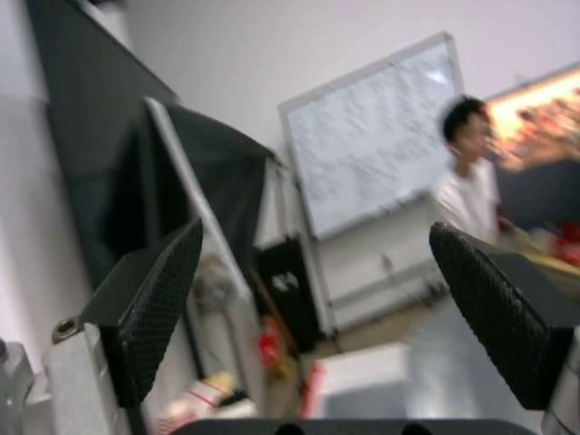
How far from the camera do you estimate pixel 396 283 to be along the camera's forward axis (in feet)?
8.78

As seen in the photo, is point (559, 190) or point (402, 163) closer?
point (559, 190)

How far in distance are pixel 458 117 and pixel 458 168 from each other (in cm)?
20.2

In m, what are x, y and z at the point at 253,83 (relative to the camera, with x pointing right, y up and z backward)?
(-0.319, 0.844, -2.453)

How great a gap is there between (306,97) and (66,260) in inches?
73.54

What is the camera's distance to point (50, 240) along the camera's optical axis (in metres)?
0.77

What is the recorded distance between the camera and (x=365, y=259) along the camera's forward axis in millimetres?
2664

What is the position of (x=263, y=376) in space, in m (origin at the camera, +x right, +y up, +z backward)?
(-0.223, -0.934, -2.300)

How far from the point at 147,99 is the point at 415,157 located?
204.7cm

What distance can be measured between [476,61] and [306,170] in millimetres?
1557

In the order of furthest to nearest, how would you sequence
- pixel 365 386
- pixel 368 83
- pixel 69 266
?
pixel 368 83 > pixel 69 266 > pixel 365 386

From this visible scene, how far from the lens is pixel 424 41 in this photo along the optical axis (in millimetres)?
2385

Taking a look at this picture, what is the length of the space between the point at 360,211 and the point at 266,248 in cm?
84.7

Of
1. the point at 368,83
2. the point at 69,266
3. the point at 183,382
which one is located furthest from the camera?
the point at 368,83

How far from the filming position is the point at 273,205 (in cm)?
261.2

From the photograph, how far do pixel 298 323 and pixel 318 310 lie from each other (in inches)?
8.31

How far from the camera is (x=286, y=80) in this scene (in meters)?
2.45

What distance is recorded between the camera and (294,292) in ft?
8.74

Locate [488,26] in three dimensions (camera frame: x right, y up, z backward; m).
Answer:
(1.608, 1.174, -2.371)

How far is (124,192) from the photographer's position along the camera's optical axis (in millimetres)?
840

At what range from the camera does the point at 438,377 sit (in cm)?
36.8

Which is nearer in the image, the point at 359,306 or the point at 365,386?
the point at 365,386

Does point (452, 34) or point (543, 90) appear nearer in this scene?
point (543, 90)
